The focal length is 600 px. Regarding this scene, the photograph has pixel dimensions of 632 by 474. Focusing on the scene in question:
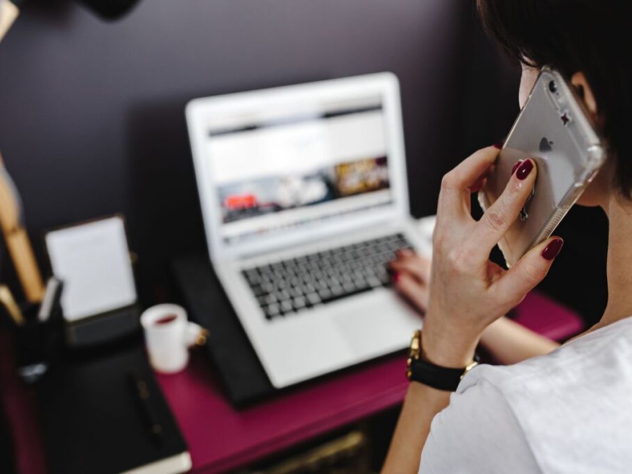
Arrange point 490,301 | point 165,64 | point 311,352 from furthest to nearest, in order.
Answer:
point 165,64 → point 311,352 → point 490,301

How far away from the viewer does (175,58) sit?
1.10 meters

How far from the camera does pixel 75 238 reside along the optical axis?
101 centimetres

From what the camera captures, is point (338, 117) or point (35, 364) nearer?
point (35, 364)

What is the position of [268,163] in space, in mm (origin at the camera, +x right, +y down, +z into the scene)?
(-87, -136, 1112)

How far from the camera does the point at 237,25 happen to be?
3.69 ft

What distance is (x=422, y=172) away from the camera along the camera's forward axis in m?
1.41

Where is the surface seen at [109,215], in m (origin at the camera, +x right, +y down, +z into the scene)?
(-0.40, -0.04, 1.16)

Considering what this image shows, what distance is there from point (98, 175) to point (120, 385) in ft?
1.34

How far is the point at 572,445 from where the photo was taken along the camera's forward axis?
1.34ft

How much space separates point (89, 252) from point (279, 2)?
581mm

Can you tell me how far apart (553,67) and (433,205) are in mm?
998

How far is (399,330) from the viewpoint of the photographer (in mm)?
976

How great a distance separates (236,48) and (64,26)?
30 cm

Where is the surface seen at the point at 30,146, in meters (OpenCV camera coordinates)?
(-0.49, -0.16, 1.04)

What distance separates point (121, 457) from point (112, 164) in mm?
560

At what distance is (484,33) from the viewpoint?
554 millimetres

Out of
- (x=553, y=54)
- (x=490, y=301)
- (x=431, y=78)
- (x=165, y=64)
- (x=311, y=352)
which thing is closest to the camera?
(x=553, y=54)

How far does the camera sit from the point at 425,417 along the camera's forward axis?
0.66 metres

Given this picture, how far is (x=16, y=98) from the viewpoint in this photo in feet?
3.30

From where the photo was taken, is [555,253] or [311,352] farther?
[311,352]

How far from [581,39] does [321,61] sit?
0.85m

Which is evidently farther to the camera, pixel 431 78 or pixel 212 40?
pixel 431 78
